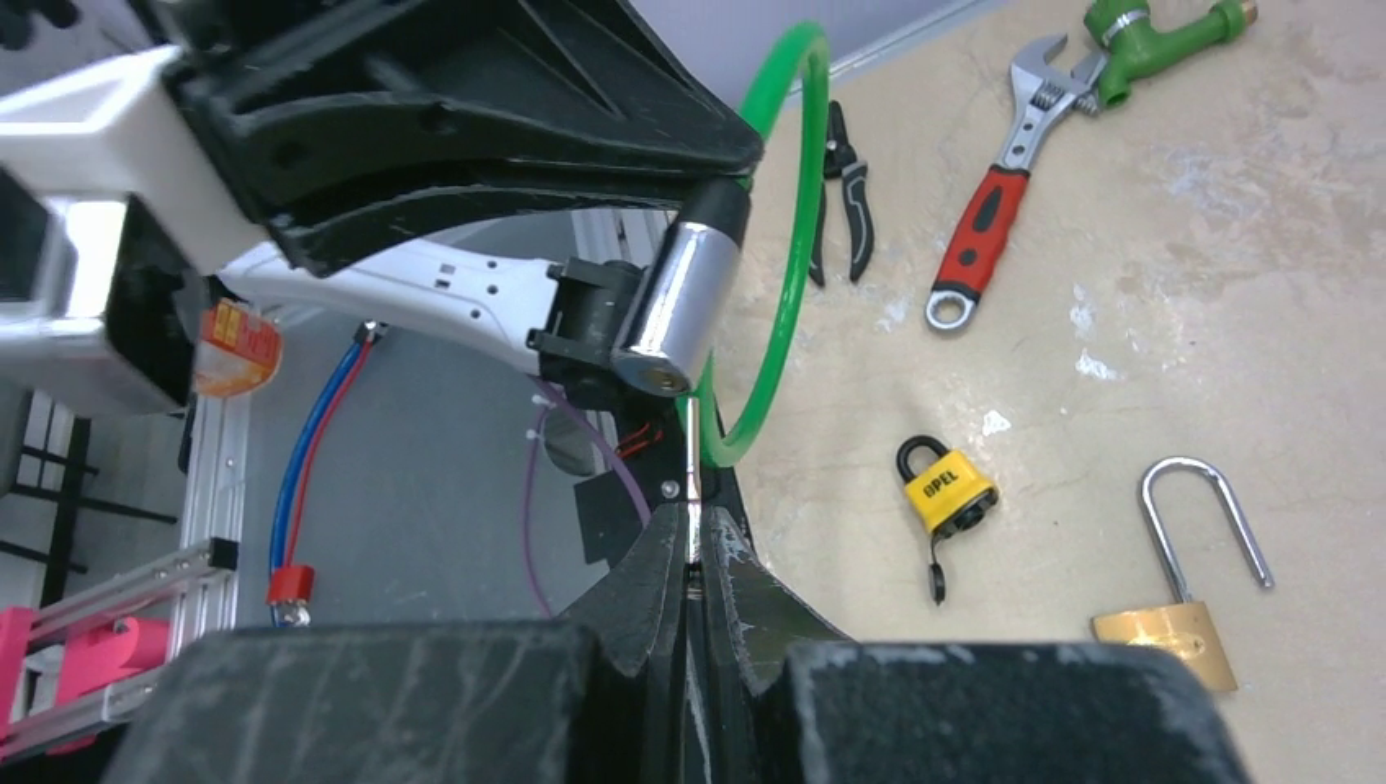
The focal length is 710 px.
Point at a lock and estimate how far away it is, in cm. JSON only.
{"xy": [950, 494], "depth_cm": 43.0}
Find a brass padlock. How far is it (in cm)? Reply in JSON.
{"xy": [1171, 628], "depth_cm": 37.4}
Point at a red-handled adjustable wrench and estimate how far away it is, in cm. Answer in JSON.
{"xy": [1051, 90], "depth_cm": 51.8}
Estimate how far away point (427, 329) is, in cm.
45.8
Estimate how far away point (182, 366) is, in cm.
17.2
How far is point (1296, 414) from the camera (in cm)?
40.0
